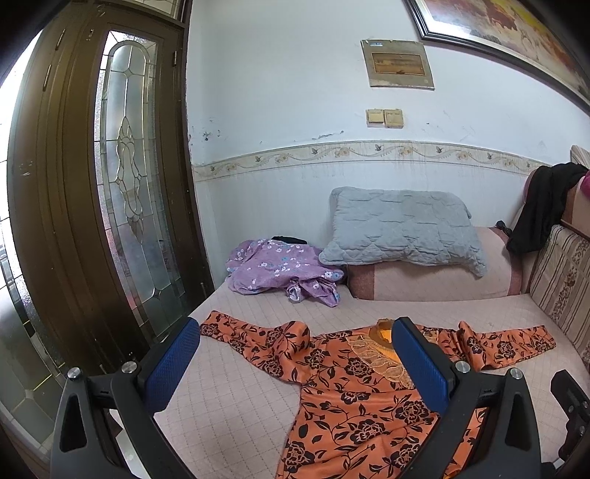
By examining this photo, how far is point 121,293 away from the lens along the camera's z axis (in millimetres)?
746

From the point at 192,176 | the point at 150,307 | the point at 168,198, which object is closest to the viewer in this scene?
the point at 150,307

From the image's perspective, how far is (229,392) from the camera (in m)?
0.45

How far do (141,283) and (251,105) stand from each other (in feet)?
3.47

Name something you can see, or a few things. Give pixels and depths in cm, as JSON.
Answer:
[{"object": "brown glazed door", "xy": [122, 206], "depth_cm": 76.1}]

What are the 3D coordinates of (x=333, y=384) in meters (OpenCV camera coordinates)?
(0.091, 0.303, 0.456)

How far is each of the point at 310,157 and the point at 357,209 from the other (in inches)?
14.87

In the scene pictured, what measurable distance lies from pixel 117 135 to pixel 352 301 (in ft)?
4.00

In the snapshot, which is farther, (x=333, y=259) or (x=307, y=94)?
(x=307, y=94)

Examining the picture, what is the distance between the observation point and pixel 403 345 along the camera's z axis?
0.10 metres

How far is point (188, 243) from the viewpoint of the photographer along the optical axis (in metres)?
1.19

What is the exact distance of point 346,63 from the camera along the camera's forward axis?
798 mm

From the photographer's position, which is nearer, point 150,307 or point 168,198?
point 150,307

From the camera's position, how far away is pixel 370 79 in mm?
803

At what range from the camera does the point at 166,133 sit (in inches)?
37.03

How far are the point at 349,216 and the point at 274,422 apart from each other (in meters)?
0.72

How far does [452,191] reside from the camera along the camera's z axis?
86.5 centimetres

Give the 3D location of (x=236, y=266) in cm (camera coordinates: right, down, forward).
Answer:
(-28.1, 6.4, 108.1)
